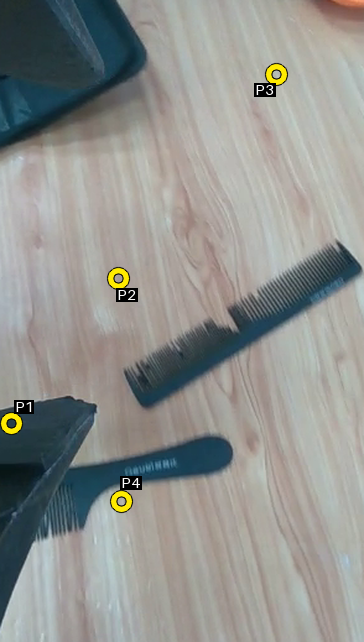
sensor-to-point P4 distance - 0.307m
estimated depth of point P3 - 0.415m
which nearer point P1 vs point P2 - point P1
